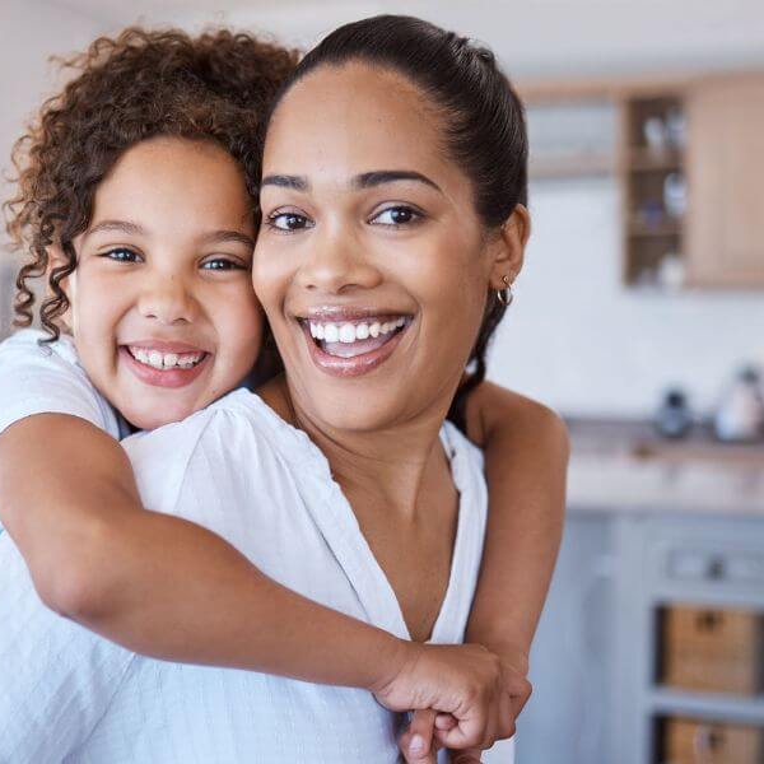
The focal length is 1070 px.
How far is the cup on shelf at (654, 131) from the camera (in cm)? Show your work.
Edges: (655, 116), (655, 149)
Real span: about 19.9 cm
Apparent span = 149 - 116 = 33 px
Distance = focal length * real span / apparent span = 1070 * 19.9 / 33 = 645.2 cm
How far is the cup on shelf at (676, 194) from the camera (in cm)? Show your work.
Edges: (674, 172), (674, 217)
Real span: about 27.2 cm
Apparent span = 217 - 172 = 45 px
Distance = focal length * real span / apparent span = 1070 * 27.2 / 45 = 646.8 cm
